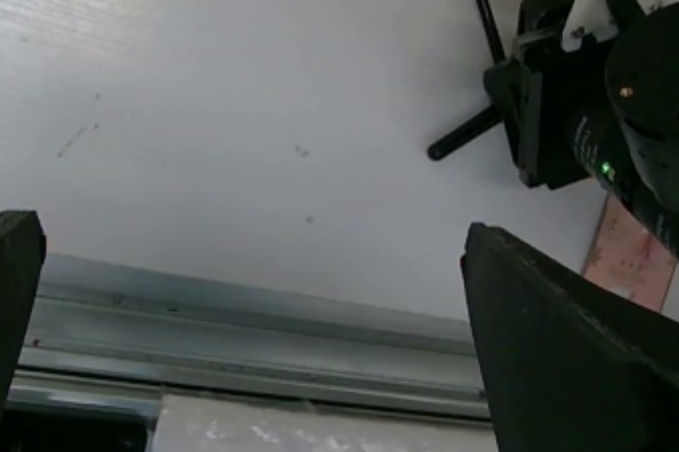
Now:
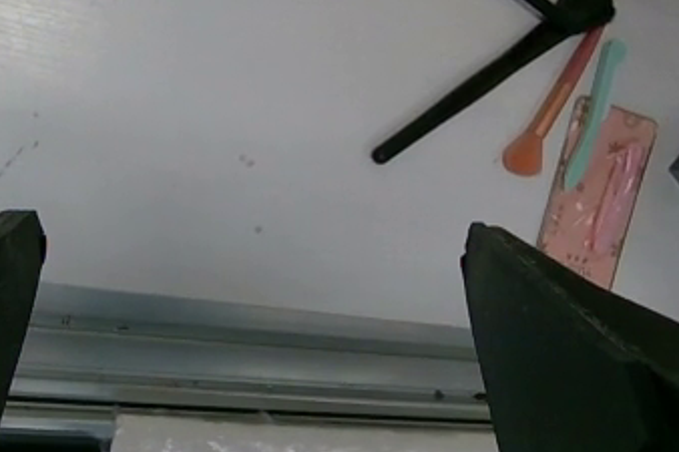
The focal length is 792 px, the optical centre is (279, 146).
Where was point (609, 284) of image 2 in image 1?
[664, 293]
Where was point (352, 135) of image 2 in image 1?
[406, 131]
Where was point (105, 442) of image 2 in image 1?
[151, 421]
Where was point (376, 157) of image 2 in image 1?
[432, 154]
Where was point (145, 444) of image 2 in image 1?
[190, 426]
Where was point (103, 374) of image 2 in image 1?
[151, 354]
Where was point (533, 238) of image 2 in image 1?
[583, 242]
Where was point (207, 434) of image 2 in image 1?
[250, 420]
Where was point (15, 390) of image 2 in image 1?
[65, 364]
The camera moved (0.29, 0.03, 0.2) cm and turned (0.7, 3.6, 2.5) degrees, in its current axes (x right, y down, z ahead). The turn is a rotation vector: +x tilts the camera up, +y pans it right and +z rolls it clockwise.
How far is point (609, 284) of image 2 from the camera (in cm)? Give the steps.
Same point in image 1: (664, 293)
Lens distortion: small
Corrected for the turn = (664, 293) rotated by (-0.7, -3.6, -2.5) degrees = (611, 283)
Shift in x = 611 − 609 = 2 px, too small to triangulate
Depth ≈ 54.2 cm
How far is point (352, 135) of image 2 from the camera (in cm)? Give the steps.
Same point in image 1: (406, 131)
Lens distortion: small
Corrected for the turn = (406, 131) rotated by (-0.7, -3.6, -2.5) degrees = (355, 136)
Shift in x = 355 − 352 = 3 px, too small to triangulate
Depth ≈ 47.3 cm
